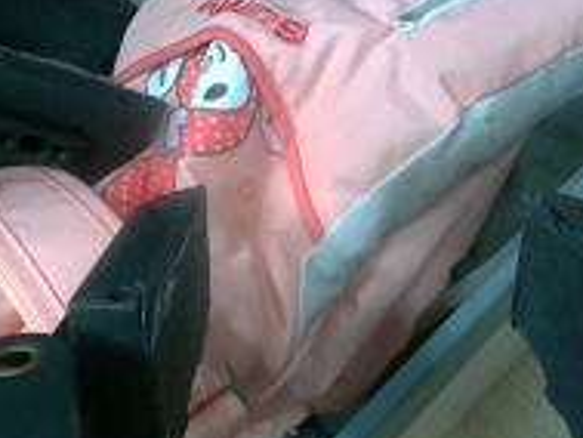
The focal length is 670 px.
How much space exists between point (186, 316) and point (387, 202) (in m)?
0.051

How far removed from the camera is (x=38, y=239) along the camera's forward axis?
0.395ft

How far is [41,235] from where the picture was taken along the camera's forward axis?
121 millimetres

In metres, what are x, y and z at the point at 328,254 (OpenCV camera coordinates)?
(0.007, 0.007, 0.128)

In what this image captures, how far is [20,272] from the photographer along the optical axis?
116 millimetres

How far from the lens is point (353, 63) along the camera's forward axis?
0.140 metres

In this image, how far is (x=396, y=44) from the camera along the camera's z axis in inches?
5.53

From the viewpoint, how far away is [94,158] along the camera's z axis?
136mm

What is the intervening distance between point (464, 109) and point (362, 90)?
21mm

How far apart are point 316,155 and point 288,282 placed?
0.086ft

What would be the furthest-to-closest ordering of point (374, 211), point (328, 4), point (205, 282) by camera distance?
point (328, 4) > point (374, 211) > point (205, 282)

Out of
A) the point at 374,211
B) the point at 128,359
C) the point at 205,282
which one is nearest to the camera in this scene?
the point at 128,359

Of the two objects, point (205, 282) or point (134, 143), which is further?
point (134, 143)

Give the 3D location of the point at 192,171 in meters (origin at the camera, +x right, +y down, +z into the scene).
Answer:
(-0.020, -0.010, 0.134)

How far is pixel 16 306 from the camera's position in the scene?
11.5 centimetres

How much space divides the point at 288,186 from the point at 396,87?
0.030m

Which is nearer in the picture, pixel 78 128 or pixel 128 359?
pixel 128 359

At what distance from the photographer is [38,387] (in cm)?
6.5

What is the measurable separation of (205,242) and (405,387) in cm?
4.7

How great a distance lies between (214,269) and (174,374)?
53 millimetres

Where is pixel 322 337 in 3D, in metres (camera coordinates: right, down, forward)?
(0.007, 0.025, 0.142)

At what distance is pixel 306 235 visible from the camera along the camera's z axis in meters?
0.133
